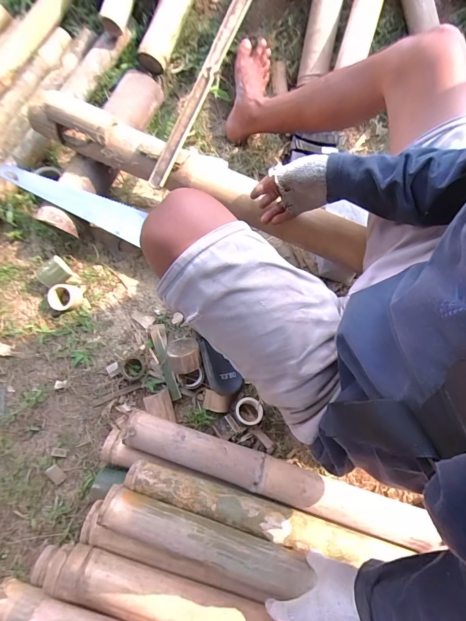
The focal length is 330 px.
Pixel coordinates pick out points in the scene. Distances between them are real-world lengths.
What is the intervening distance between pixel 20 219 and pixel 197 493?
77.5 centimetres

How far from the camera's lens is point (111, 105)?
80.0 cm

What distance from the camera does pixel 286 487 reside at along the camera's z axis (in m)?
0.614

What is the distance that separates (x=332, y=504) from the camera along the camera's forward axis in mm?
603

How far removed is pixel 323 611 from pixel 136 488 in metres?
0.355

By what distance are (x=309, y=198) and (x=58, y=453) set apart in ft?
2.448

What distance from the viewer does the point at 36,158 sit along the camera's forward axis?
85.5cm

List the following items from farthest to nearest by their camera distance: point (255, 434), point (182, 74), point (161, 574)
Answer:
point (182, 74), point (255, 434), point (161, 574)

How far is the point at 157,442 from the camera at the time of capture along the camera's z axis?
64.6 centimetres

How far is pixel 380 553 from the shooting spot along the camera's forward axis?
0.584 m

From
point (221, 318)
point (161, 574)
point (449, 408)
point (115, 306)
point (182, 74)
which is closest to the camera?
point (449, 408)

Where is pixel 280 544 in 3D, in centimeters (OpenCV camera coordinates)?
(8.4, 41.7, 58.3)

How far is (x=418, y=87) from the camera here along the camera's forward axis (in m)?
0.508

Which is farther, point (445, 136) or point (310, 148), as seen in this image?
point (310, 148)

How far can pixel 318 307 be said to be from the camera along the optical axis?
0.443 meters

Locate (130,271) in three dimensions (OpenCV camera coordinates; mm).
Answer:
(-256, -97, 816)

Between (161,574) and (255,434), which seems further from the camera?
(255,434)

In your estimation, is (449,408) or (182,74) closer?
(449,408)

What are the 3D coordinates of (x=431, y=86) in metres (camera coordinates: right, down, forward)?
(0.297, -0.336, 0.490)

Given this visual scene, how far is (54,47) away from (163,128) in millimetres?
388

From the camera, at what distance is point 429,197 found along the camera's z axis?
46.7 centimetres

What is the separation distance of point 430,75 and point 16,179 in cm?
81.1

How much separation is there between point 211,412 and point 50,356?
0.406m
